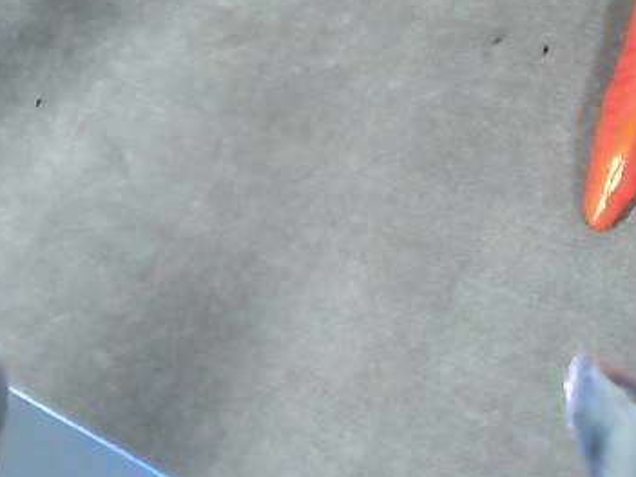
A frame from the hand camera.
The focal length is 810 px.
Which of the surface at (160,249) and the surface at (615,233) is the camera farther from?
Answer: surface at (160,249)
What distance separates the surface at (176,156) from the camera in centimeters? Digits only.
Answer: 44.1
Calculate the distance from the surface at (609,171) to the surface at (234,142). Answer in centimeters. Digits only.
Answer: 19.0
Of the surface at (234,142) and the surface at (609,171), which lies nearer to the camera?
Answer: surface at (609,171)
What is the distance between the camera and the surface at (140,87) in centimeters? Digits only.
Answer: 47.1
